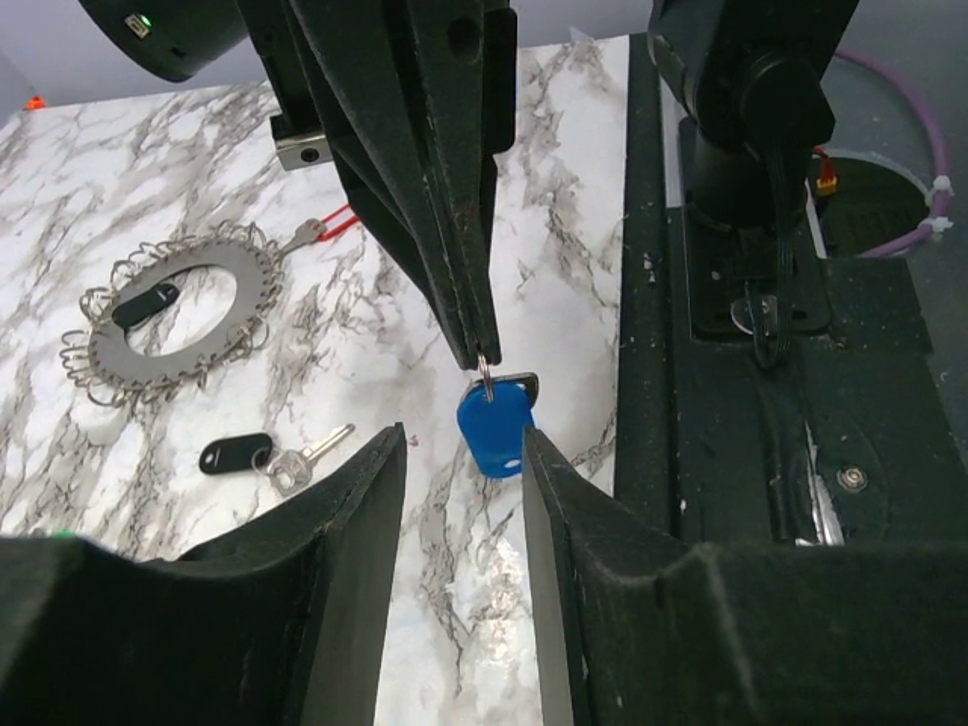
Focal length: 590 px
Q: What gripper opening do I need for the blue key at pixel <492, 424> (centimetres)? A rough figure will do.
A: 2 centimetres.
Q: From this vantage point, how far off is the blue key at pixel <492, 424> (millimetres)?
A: 172 millimetres.
